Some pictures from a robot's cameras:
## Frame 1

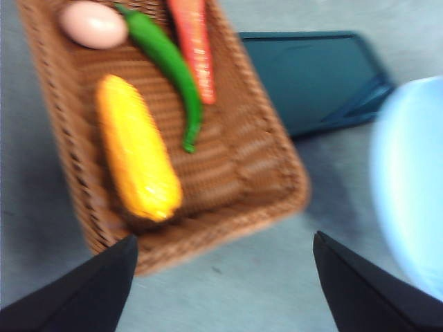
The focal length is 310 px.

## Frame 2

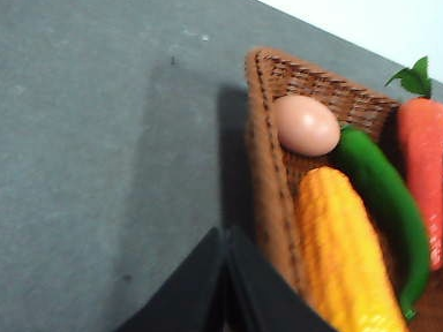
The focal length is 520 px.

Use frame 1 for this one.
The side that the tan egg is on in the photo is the left.
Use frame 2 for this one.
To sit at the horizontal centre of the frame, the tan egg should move left.
